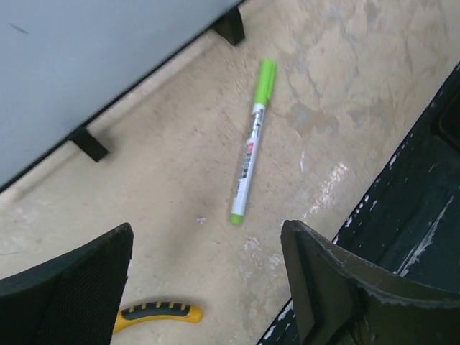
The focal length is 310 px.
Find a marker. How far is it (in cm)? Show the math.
Pixel: (251, 148)
Opposite edges: (236, 224), (270, 60)
Apparent size = sqrt((270 - 236)**2 + (224 - 60)**2) = 167 px
Real size ~ 13.9 cm
Depth = focal length * real size / apparent size = 310 * 13.9 / 167 = 25.8 cm
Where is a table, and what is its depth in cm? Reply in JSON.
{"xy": [157, 180], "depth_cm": 25.1}
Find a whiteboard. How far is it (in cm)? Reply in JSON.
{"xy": [27, 79], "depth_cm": 17.6}
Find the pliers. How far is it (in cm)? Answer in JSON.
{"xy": [157, 313], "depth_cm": 22.7}
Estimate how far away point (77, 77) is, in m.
0.20
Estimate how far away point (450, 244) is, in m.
0.26
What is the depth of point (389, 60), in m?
0.28
